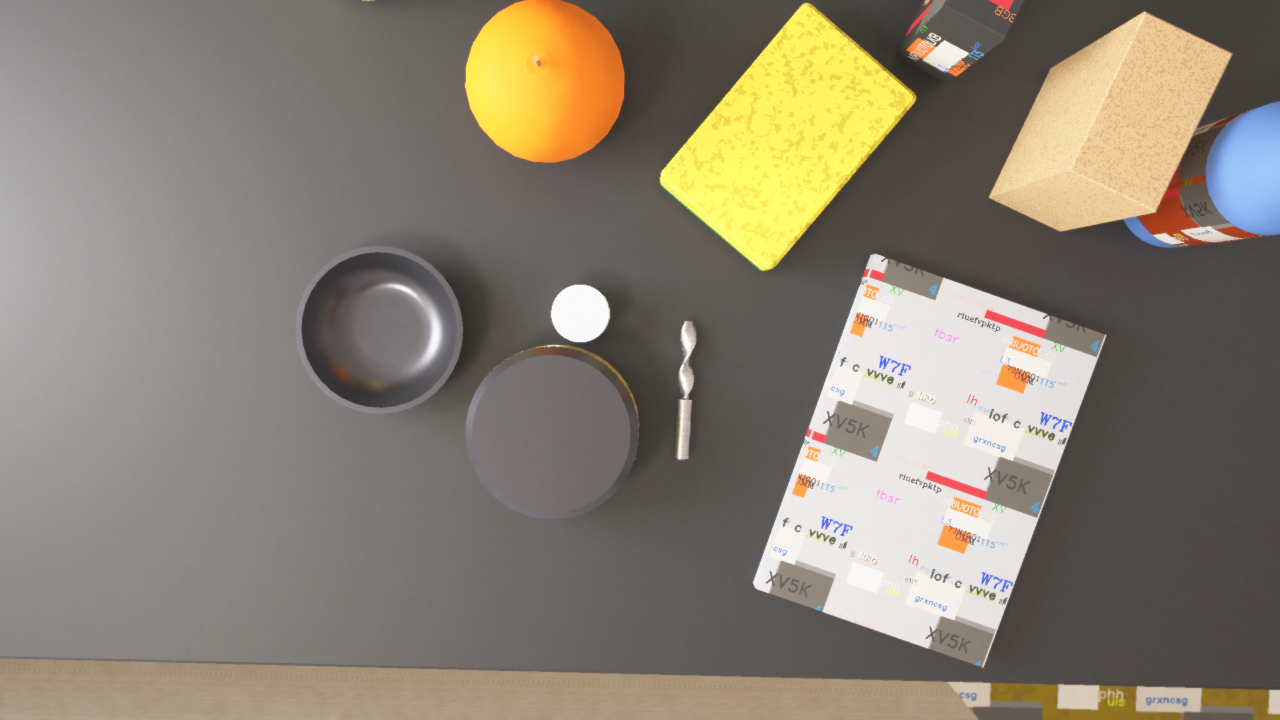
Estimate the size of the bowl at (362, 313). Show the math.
Real size: about 8.2 cm
Edge pixels: (320, 271), (437, 388)
Size in the image = sqrt((437 - 320)^2 + (388 - 271)^2) = 165 px
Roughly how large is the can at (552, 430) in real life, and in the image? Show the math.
Real size: about 8.4 cm
Edge pixels: (552, 345), (552, 518)
Size in the image = 518 - 345 = 173 px
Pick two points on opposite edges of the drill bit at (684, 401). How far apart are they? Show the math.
Real size: about 7.1 cm
Edge pixels: (681, 459), (689, 322)
Size in the image = sqrt((689 - 681)^2 + (459 - 322)^2) = 137 px
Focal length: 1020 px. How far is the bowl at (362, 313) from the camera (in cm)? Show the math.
Distance from the camera = focal length * real size / size in the image = 1020 * 8.2 / 165 = 50.7 cm
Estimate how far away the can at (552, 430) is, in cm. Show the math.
Distance from the camera = focal length * real size / size in the image = 1020 * 8.4 / 173 = 49.5 cm
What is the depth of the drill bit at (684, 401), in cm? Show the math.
Distance from the camera = focal length * real size / size in the image = 1020 * 7.1 / 137 = 52.9 cm
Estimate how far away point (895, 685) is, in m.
1.214
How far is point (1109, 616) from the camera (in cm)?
53.4
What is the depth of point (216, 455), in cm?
53.1
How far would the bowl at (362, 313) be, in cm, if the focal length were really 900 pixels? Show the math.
Distance from the camera = focal length * real size / size in the image = 900 * 8.2 / 165 = 44.7 cm
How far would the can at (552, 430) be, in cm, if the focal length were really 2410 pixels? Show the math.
Distance from the camera = focal length * real size / size in the image = 2410 * 8.4 / 173 = 117.0 cm
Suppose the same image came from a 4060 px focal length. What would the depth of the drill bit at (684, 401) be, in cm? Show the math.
Distance from the camera = focal length * real size / size in the image = 4060 * 7.1 / 137 = 210.4 cm
